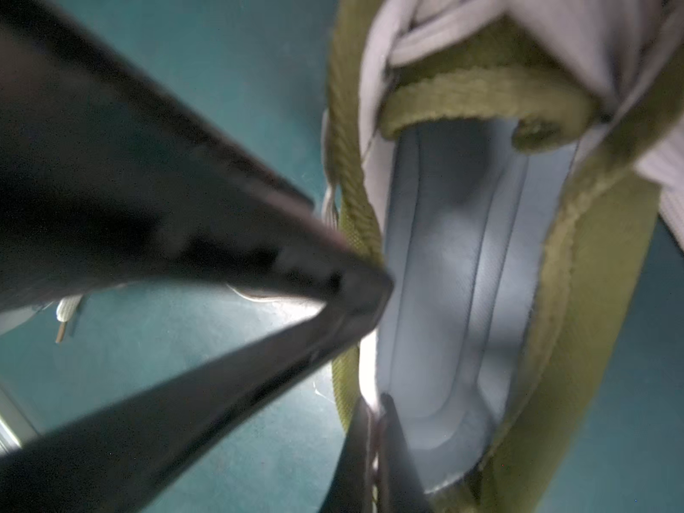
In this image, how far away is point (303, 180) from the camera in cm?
14.9

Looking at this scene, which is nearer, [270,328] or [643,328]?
[643,328]

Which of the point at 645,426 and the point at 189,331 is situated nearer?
the point at 645,426

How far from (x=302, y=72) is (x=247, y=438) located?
0.194m

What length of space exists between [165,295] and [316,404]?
4.38 inches

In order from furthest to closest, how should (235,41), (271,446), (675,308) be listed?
(271,446) > (235,41) > (675,308)

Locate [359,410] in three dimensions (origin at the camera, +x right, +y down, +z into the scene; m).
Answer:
(0.006, 0.043, 0.087)

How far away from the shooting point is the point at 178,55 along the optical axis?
0.535 ft

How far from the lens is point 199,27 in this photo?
0.157 metres

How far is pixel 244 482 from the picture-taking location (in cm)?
18.6

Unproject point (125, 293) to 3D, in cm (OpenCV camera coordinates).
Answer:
(-13.8, 2.2, 19.7)

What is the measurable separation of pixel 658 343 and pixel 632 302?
19 mm

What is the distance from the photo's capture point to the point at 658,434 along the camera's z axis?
0.113 metres

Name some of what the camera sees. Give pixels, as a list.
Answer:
- insole (461, 289)
- shoe (594, 311)

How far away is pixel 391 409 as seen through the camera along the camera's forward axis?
89mm

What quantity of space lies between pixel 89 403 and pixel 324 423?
0.591ft

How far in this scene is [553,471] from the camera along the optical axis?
11.5 centimetres

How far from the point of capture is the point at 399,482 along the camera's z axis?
6.7cm
